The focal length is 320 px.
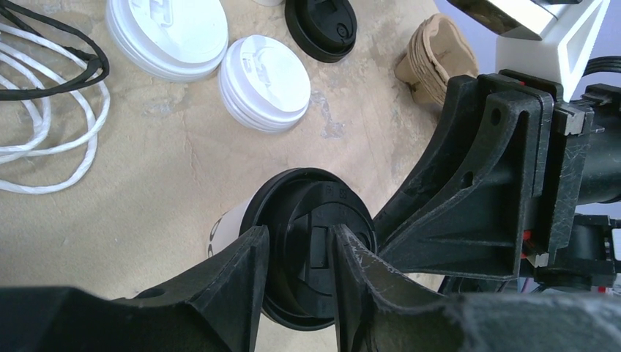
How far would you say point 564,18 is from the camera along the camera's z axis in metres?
0.132

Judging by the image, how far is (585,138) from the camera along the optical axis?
0.133 meters

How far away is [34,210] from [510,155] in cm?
27.3

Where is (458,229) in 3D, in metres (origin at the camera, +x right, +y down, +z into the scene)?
(0.077, 0.027, 0.169)

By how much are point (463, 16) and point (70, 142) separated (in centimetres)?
59.1

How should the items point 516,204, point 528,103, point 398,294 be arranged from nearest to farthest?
point 398,294, point 528,103, point 516,204

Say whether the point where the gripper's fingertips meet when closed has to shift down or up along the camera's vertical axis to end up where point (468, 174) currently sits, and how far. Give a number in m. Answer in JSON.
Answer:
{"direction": "up", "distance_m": 0.027}

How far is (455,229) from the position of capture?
16.9cm

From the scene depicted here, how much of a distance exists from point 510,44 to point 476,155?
6.0cm

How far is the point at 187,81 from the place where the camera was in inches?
10.28

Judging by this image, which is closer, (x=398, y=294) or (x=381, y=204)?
(x=398, y=294)

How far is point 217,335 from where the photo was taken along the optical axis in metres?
0.071

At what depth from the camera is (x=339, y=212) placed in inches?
6.77

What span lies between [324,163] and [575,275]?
0.303 metres

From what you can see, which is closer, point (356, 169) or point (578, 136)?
point (578, 136)

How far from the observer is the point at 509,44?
0.159 m

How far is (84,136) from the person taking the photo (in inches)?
7.99

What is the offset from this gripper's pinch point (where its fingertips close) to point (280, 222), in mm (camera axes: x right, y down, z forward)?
(-9, -4, 7)

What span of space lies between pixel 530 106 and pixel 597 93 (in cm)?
7.1

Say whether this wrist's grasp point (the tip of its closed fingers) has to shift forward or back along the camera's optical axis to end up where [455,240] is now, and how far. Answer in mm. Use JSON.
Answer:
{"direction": "forward", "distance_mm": 20}

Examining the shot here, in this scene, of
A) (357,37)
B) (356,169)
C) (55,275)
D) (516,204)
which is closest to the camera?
(516,204)

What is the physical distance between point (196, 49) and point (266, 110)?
72 millimetres

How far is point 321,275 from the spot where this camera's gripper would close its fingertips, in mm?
28

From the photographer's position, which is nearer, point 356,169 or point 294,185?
point 294,185

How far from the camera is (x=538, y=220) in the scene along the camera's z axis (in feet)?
0.520

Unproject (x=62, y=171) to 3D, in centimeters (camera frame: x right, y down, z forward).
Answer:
(-16.7, -0.5, 20.6)

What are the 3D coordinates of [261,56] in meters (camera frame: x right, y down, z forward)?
(-0.049, -0.111, 0.285)
